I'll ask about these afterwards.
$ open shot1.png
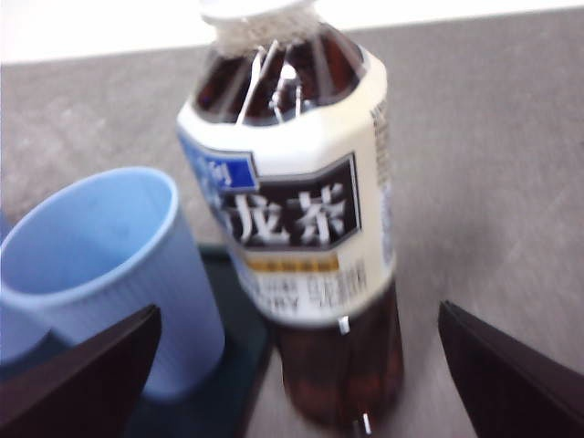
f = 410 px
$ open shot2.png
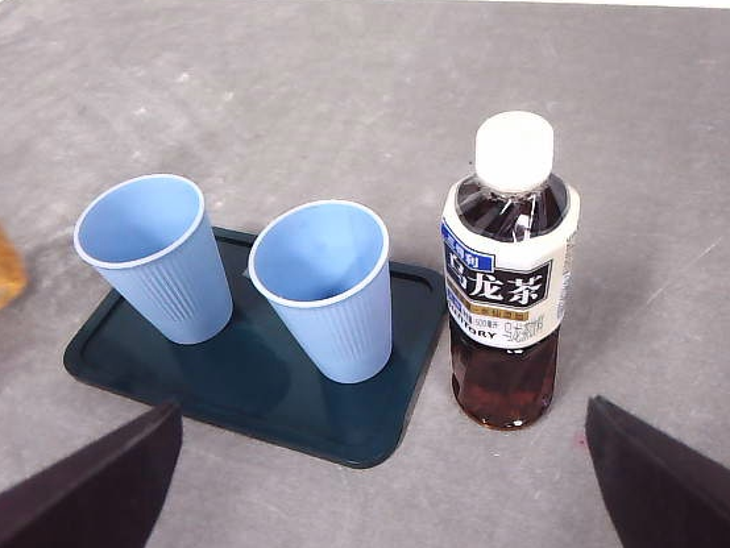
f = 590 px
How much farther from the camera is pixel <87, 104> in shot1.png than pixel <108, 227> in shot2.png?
163 mm
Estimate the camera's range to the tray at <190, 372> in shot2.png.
about 431 mm
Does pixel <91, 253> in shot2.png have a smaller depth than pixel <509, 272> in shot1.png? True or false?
false
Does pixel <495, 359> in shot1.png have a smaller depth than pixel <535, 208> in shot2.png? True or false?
true
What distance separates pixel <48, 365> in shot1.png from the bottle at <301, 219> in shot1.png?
about 63 mm
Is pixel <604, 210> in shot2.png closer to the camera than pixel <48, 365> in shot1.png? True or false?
false
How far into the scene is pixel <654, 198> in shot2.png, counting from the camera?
about 472 mm
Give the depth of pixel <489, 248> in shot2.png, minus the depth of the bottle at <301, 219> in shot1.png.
144 mm
